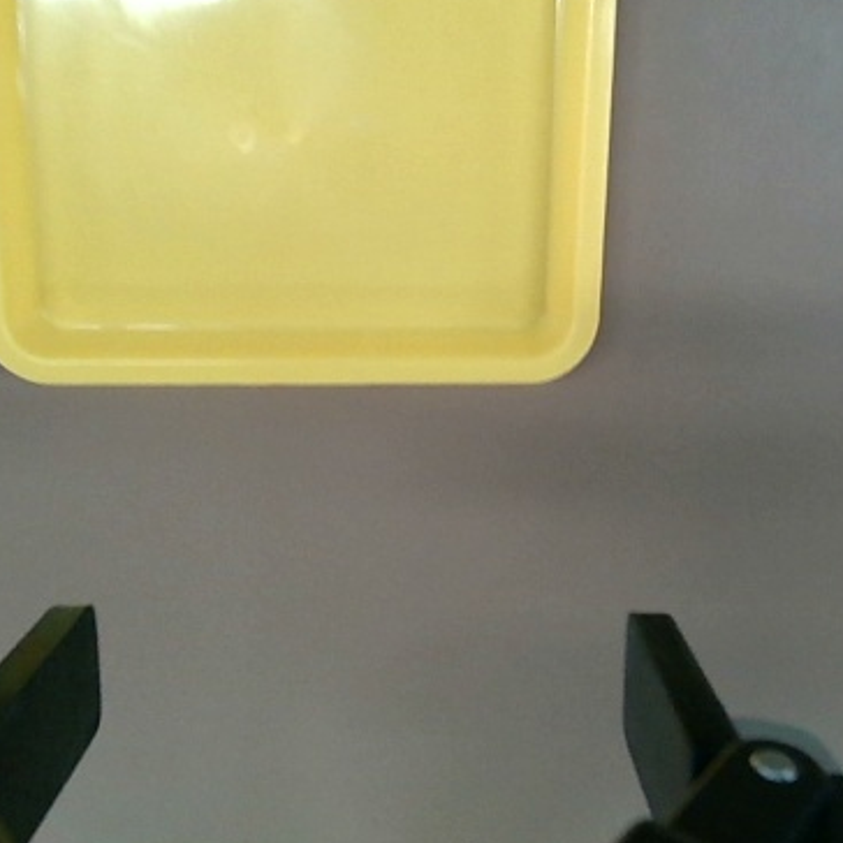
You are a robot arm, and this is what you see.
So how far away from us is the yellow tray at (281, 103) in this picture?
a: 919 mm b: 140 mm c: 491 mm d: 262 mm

c

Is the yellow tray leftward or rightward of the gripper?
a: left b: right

a

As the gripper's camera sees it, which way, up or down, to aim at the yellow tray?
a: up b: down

a

